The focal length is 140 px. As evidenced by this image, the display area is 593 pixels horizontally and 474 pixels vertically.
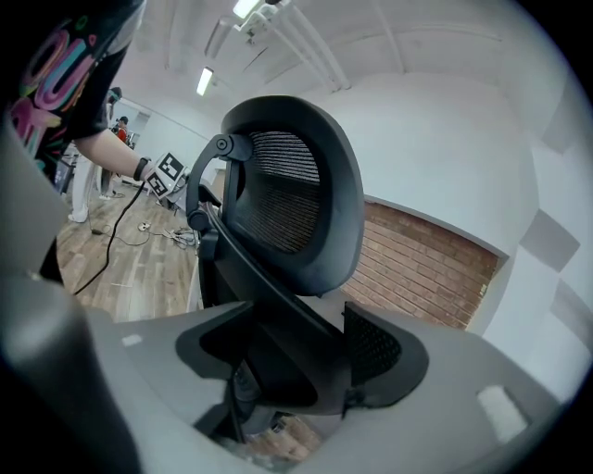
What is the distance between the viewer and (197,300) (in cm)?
73.2

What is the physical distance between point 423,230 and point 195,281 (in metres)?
1.41

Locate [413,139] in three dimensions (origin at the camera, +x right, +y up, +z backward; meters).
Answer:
(0.787, 0.661, -0.680)

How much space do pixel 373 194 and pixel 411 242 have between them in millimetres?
383

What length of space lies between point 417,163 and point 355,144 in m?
0.51

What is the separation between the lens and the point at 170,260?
4.299 feet

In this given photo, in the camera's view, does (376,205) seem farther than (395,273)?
Yes

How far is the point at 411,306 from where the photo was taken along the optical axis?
2.100 feet

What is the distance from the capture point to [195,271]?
27.14 inches

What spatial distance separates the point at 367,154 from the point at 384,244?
67.7 cm

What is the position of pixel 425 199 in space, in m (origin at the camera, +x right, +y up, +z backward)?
(0.719, 0.205, -0.618)

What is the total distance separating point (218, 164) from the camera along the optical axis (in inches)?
135.04

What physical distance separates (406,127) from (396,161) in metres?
0.34

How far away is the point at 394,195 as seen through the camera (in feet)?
2.43

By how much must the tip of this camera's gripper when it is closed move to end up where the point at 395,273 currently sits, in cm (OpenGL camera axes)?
(60.2, -18.3, -64.3)

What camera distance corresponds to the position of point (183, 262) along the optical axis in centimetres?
143.3

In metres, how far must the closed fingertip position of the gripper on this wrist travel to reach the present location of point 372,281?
0.90

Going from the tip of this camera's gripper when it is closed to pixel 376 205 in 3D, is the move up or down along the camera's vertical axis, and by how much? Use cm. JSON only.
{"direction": "up", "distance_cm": 26.9}

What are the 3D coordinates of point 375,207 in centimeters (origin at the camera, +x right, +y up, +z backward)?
(54.3, 19.6, -90.6)

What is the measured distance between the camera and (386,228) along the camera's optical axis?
83.7 cm

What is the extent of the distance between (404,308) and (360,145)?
1.19 meters

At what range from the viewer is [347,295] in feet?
2.93
